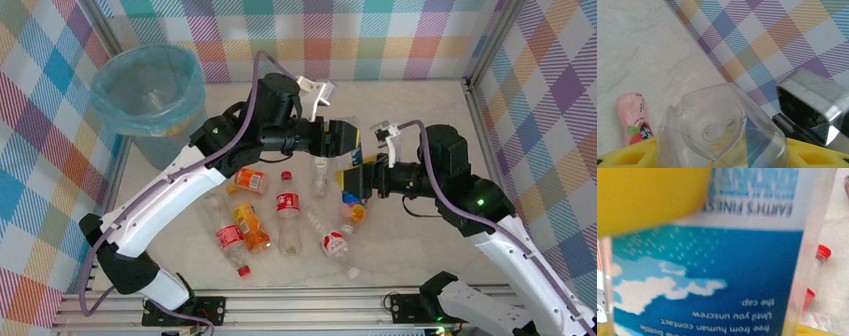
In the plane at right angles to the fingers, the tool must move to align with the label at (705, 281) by 0.2 centimetres right and 4.2 centimetres up.
